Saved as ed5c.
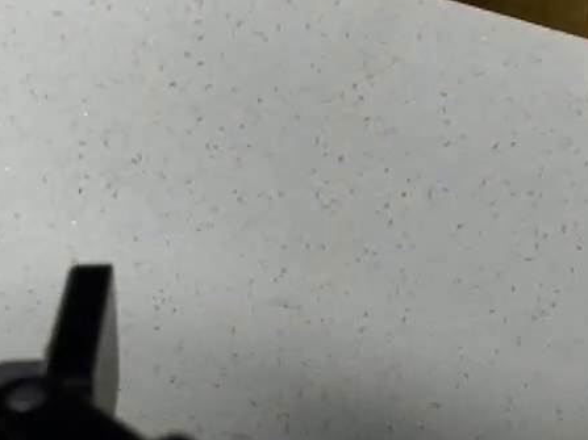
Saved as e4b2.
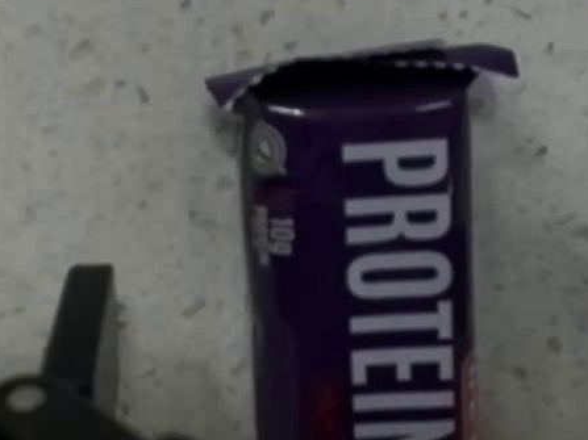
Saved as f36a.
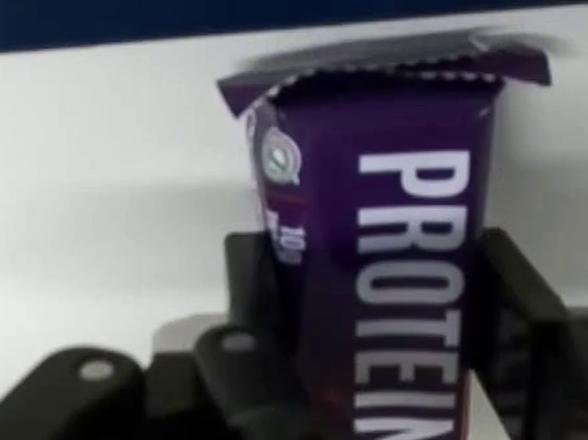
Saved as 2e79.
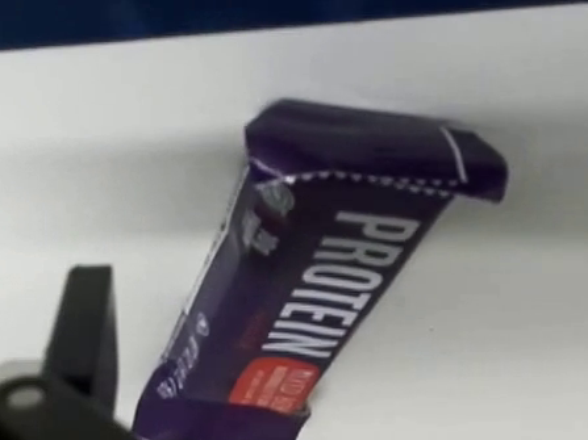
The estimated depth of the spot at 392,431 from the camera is 30 cm.
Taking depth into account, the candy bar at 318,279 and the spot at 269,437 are 9 cm apart.
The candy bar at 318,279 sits 20 cm from the camera.
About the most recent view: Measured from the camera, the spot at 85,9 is 18 cm away.
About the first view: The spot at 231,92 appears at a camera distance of 45 cm.
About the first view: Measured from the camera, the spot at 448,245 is 47 cm away.
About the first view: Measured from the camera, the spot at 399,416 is 48 cm away.
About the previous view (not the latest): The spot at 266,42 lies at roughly 16 cm from the camera.
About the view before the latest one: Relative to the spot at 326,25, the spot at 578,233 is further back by 4 cm.
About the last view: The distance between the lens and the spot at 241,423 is 26 cm.
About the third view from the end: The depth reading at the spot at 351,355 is 16 cm.
